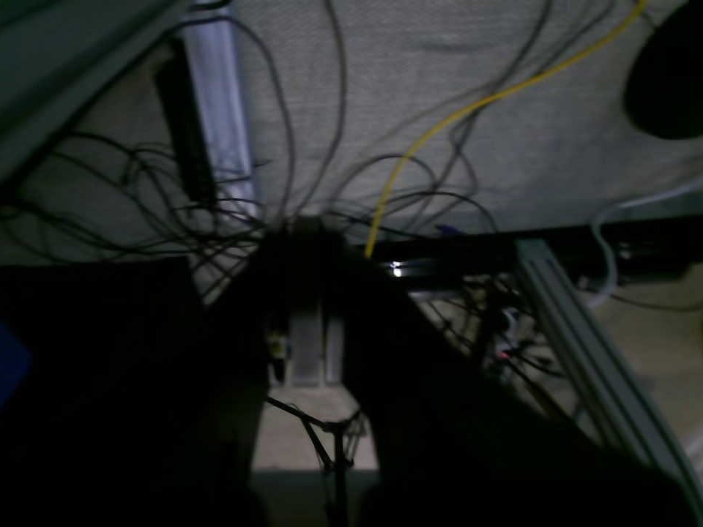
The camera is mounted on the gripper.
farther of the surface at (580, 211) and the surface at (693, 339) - the surface at (693, 339)
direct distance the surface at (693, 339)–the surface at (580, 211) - 62.1 cm
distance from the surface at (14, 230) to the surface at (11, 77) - 70.3 cm
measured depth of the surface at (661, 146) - 69.4 cm
